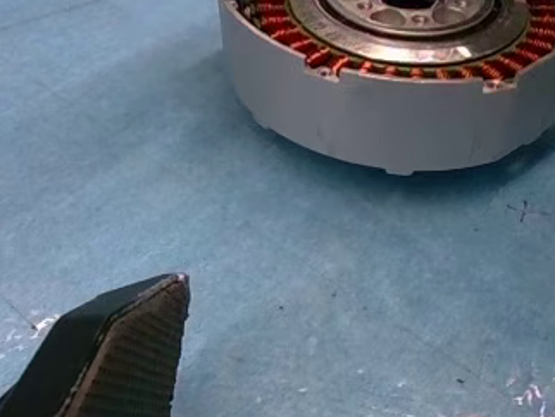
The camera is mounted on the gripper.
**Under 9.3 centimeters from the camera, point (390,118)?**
No.

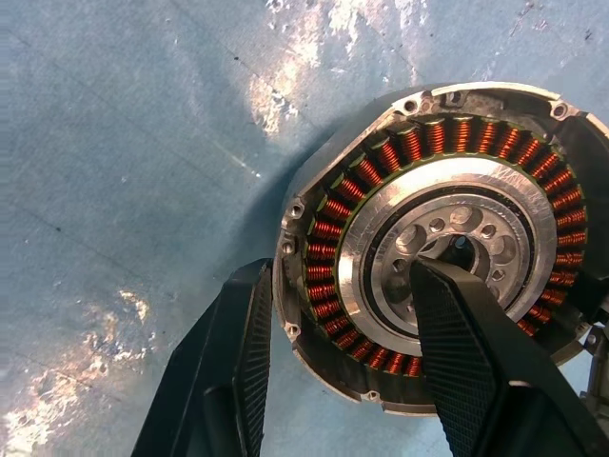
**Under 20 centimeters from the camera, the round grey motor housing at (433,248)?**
Yes.

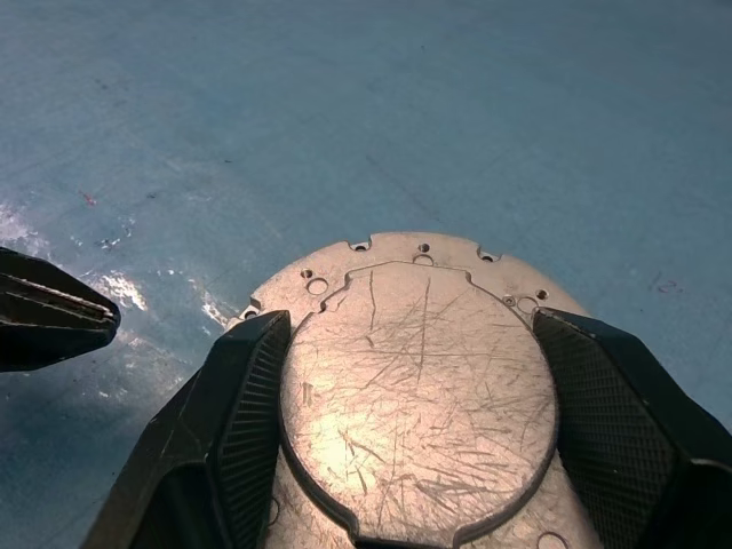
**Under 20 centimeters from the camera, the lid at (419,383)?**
Yes.

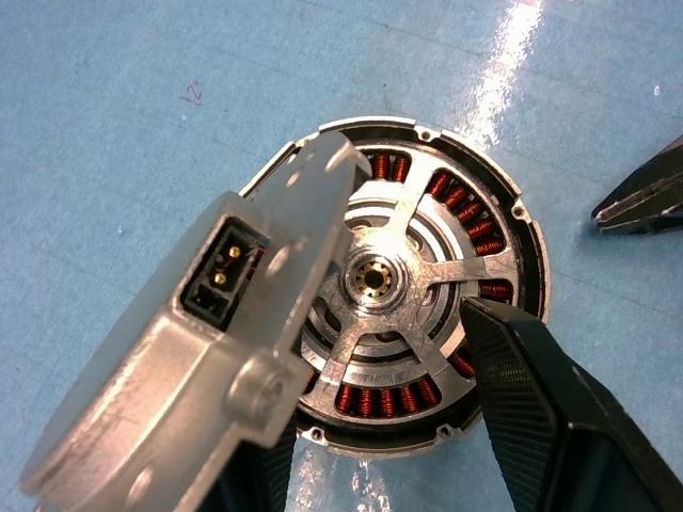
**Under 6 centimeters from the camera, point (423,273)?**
No.

